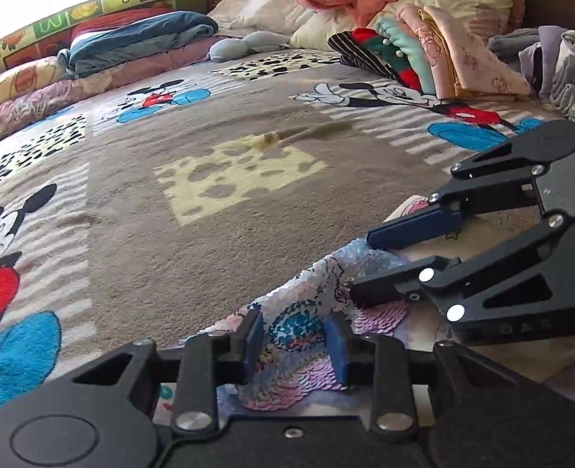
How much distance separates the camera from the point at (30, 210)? about 312mm
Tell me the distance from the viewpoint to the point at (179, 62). about 1019mm
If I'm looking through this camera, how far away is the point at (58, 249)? about 244mm
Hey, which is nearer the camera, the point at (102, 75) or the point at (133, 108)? the point at (133, 108)
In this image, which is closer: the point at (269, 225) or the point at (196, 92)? the point at (269, 225)
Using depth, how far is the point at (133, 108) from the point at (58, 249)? about 463mm
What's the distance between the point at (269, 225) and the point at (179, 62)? about 1035mm
